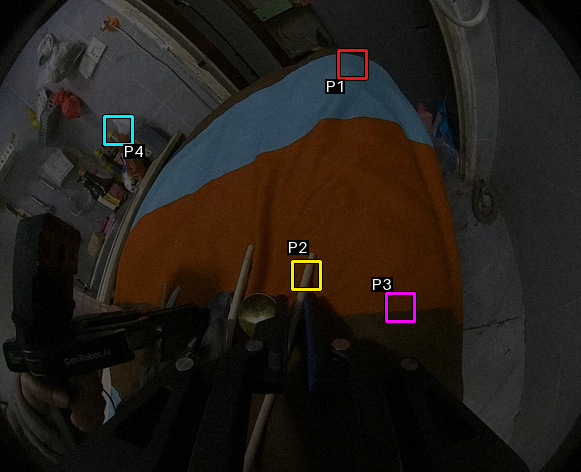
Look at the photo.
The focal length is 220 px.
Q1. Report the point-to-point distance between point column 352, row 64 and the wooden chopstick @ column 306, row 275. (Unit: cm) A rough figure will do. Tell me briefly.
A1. Around 24 cm.

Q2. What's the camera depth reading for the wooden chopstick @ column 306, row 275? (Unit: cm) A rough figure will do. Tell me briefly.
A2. About 13 cm.

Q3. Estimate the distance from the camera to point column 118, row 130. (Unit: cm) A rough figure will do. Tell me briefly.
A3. About 54 cm from the camera.

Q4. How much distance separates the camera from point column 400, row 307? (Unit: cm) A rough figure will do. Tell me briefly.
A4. Somewhere near 10 cm.

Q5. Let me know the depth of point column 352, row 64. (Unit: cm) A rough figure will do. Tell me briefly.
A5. Depth: 19 cm.

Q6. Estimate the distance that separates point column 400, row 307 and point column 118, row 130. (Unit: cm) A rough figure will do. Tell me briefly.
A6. Somewhere around 92 cm.

